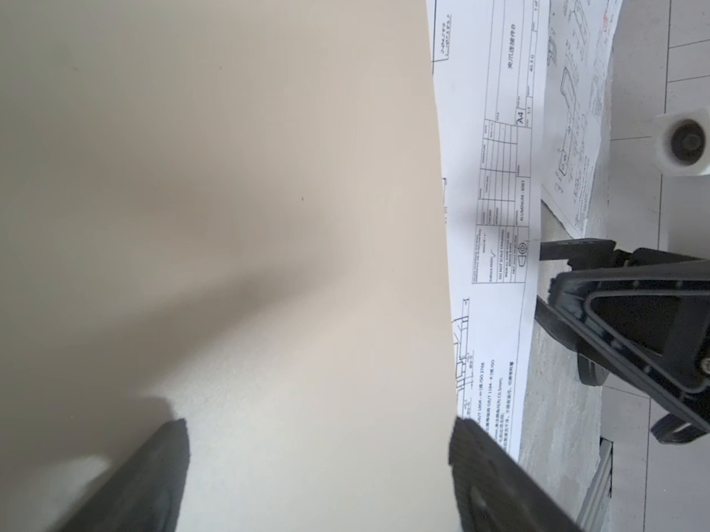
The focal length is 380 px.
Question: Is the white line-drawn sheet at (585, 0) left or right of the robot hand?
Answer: right

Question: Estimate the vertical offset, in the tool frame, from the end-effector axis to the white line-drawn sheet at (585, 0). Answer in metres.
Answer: up: 0.102

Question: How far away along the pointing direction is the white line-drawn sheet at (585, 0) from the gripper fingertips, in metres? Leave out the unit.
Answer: 0.345

